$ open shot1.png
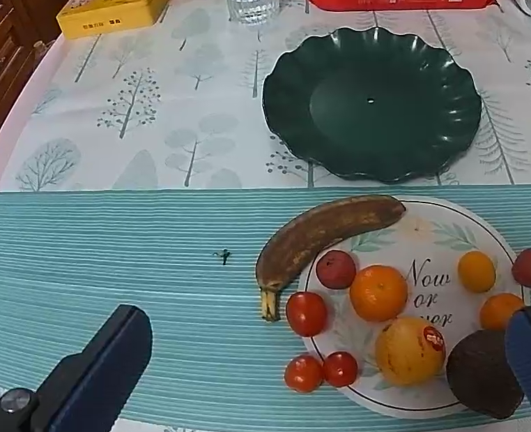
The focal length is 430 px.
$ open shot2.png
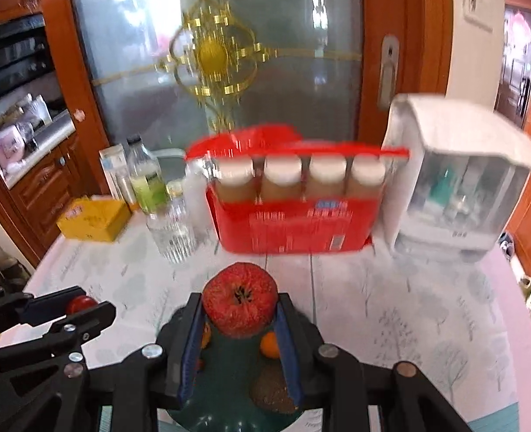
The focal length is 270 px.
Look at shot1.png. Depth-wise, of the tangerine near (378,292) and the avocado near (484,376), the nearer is the avocado.
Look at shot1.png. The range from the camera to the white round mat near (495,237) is 358 millimetres.
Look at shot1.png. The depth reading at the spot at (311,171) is 426 millimetres.
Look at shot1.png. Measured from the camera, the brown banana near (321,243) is 357 millimetres away.
